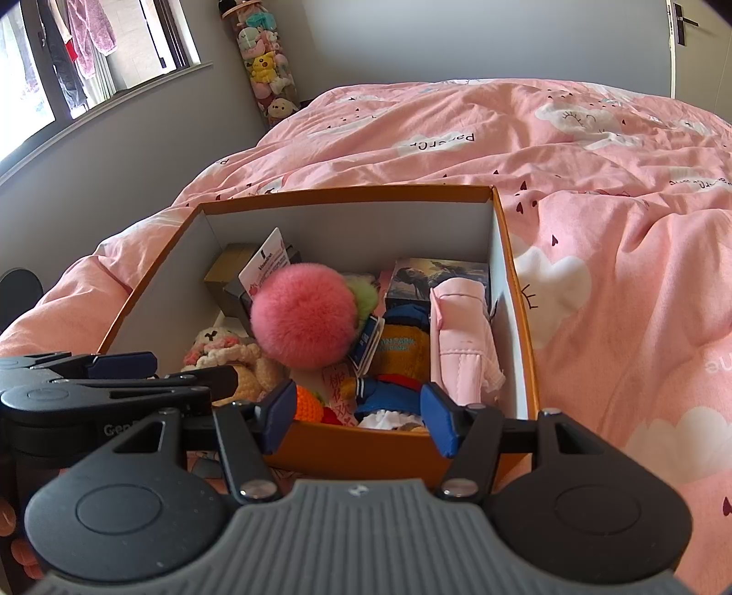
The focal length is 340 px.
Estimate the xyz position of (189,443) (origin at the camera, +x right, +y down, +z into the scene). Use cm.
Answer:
(-4.6, 3.6, 7.9)

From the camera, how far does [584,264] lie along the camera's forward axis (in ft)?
0.907

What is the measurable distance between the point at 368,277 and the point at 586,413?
0.806 ft

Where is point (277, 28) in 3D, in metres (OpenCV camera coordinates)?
(-0.533, -1.790, 1.601)

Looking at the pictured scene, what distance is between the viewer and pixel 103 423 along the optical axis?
88mm

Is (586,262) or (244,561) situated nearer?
(244,561)

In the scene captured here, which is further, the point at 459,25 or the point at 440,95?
the point at 459,25

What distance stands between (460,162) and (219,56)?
190.3 cm

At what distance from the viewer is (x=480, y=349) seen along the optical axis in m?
0.195

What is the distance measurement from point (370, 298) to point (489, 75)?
1.953 metres

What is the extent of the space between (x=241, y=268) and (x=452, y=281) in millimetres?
209

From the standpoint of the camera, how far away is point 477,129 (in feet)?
1.803

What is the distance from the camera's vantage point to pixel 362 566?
3.9 centimetres

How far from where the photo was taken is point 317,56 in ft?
5.658

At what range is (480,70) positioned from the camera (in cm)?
150.8

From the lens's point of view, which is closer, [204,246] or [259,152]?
[204,246]

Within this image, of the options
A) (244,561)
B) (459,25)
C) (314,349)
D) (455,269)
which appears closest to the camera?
(244,561)

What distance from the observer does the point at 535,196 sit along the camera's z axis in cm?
37.9

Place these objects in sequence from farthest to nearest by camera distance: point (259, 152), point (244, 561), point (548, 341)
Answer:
point (259, 152), point (548, 341), point (244, 561)

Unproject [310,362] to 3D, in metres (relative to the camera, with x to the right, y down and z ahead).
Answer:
(-0.036, 0.038, 0.239)

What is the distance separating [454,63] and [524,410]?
204.7 centimetres

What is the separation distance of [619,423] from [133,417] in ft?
0.901

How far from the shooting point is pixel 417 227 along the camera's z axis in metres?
0.312
